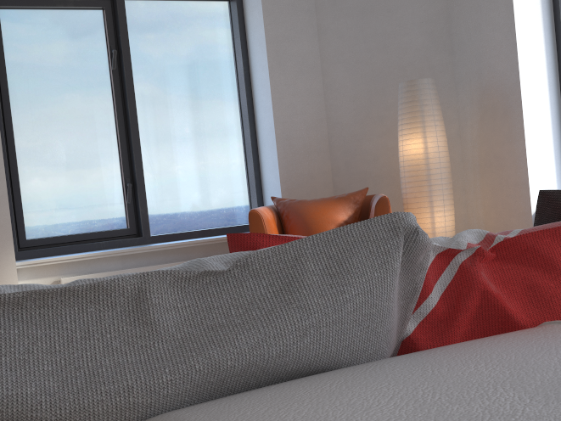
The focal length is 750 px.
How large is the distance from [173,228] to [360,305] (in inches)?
206

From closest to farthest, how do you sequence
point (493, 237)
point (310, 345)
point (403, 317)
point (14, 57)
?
point (310, 345) < point (403, 317) < point (493, 237) < point (14, 57)

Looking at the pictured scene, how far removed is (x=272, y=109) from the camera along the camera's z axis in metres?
5.68

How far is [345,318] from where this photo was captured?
0.62 metres

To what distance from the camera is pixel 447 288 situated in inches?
30.3

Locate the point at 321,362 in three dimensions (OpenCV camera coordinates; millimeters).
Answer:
(34, 126, 617)

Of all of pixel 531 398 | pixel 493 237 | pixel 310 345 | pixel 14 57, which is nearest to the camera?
pixel 531 398

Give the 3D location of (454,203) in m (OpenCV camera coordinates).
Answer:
(1.28, -0.05, 5.57)

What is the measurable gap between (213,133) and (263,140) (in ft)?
1.35

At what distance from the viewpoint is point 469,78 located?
5.37 m

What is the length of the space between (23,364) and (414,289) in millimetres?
362

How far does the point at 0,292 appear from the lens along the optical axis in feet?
1.83

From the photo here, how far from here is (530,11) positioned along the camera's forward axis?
16.4 feet

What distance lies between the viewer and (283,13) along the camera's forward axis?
18.8ft

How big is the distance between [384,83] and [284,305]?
5.25 metres

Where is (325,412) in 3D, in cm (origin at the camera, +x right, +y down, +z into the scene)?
(3, 12, 46)

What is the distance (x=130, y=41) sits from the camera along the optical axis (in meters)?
5.69

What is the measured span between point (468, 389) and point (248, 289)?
206 millimetres

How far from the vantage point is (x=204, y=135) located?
19.5ft

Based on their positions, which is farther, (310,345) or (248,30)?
(248,30)

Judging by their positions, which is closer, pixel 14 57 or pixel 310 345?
pixel 310 345

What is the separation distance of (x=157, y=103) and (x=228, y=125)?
0.60 metres

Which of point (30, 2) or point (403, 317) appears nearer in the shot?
point (403, 317)
